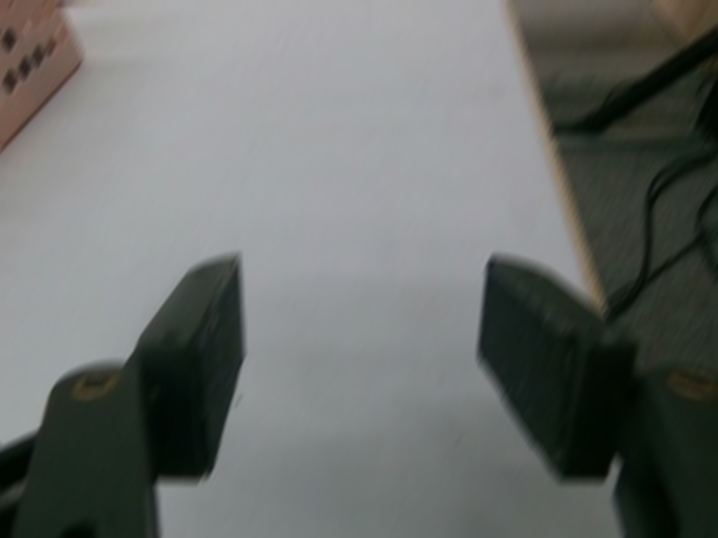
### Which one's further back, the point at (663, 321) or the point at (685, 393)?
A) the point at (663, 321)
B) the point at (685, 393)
A

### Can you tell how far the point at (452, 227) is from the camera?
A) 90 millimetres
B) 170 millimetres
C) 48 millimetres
B

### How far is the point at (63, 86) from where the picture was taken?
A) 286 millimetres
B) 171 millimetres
A

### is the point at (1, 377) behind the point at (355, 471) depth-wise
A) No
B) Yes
B

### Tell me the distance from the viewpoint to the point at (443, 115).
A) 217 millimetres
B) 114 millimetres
A

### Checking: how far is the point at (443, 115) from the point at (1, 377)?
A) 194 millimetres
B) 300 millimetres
A

